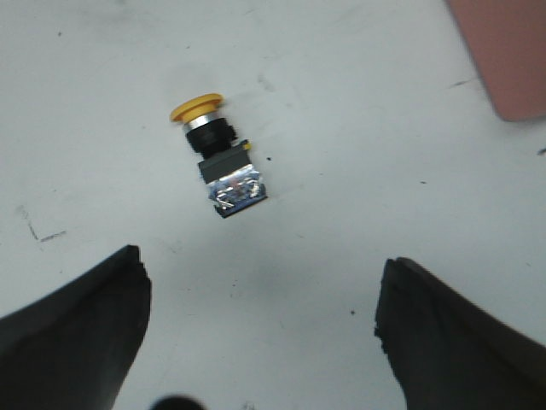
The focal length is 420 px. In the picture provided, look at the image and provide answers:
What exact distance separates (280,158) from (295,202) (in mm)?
33

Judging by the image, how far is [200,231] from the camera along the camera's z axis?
11.20 inches

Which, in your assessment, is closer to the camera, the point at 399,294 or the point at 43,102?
the point at 399,294

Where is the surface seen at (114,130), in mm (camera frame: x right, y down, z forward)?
(-108, -38, 286)

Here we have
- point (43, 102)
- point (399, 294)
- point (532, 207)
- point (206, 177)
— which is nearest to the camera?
point (399, 294)

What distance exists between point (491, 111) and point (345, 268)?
0.162 meters

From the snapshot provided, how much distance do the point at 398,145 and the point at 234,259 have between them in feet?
0.471

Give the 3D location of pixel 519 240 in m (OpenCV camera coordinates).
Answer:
(0.178, 0.040, 0.306)

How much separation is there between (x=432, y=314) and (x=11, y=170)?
0.921 feet

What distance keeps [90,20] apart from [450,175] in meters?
0.278

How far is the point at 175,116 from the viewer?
0.266 m

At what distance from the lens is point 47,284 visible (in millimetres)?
271

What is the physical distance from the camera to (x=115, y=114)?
0.287 m

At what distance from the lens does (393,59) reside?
0.312m

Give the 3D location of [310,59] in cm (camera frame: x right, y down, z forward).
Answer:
(2.7, -9.2, 30.6)

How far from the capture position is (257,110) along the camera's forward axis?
0.298 metres

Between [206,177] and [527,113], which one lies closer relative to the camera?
[206,177]

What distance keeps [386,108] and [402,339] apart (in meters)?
0.235

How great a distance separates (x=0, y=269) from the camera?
26.9 centimetres

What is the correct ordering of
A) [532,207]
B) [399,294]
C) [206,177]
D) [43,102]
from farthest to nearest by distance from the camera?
[532,207]
[43,102]
[206,177]
[399,294]

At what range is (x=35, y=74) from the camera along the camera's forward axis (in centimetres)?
28.5

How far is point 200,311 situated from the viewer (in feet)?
0.914
